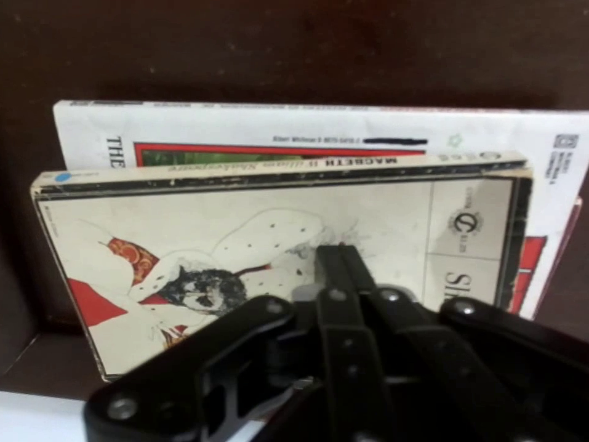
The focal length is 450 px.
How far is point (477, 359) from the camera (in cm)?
9.3
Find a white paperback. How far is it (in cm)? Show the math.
Position in the image: (182, 239)
Endpoints: (62, 276), (521, 250)
Size in pixels = √((521 − 62)² + (276 − 250)²) = 460 px
Real size ≈ 17.4 cm
Depth = focal length × real size ÷ size in pixels = 450 × 17.4 ÷ 460 = 17.0 cm
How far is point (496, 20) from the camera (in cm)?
15.5
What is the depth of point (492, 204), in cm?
15.4
